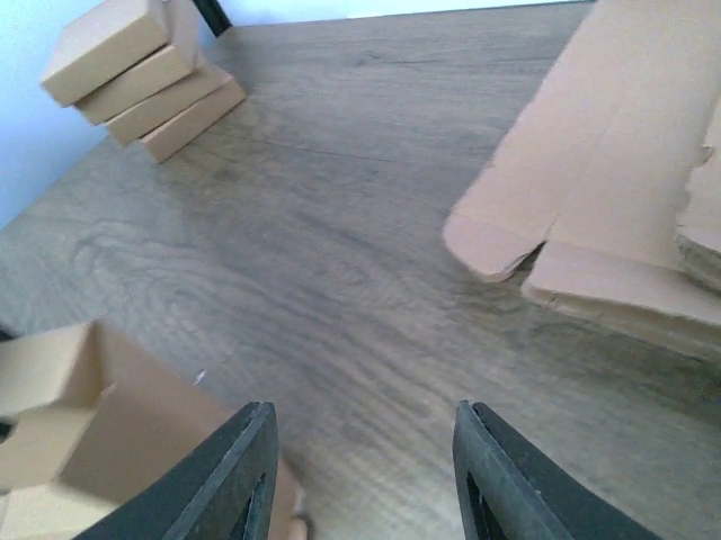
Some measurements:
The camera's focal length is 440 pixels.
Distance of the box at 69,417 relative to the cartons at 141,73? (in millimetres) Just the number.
428

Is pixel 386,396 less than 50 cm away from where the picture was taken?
Yes.

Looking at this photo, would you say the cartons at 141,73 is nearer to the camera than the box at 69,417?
No.

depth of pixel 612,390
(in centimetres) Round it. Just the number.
20

